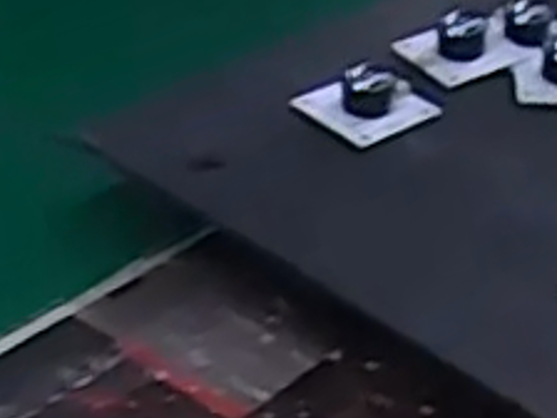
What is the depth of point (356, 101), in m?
0.554
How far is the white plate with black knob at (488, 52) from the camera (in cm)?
61.1
